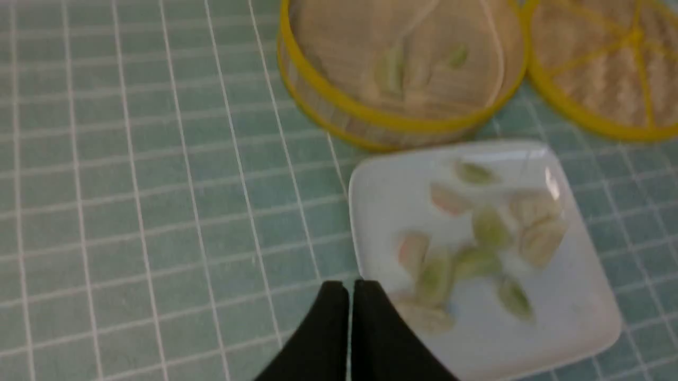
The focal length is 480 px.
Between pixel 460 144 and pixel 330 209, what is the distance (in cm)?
15.1

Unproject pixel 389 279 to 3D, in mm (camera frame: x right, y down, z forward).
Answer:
(44, 76, 437)

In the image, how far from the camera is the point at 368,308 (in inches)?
3.87

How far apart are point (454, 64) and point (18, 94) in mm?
426

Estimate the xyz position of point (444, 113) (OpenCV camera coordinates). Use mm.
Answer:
(102, -82, 473)

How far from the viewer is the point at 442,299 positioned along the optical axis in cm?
42.4

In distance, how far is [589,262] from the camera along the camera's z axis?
0.467m

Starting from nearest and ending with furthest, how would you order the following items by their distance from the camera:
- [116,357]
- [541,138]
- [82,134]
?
[116,357]
[82,134]
[541,138]

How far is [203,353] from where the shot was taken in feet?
1.304

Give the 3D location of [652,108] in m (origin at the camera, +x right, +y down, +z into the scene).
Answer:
(0.363, -0.102, 0.559)

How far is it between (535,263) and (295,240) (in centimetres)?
22.5

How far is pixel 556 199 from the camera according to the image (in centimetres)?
48.8

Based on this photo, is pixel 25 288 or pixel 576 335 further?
pixel 576 335

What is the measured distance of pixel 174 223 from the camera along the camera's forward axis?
0.428m

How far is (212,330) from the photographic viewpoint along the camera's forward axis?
0.404 metres

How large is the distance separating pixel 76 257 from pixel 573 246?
0.458m

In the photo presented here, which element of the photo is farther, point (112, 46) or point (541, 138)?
point (541, 138)

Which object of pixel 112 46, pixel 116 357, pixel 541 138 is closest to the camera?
pixel 116 357

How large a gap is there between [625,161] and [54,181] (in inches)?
23.23

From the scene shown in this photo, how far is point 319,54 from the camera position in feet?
1.570

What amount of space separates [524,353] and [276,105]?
1.094ft

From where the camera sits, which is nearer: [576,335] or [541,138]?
[576,335]

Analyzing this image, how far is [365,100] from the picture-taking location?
0.461m
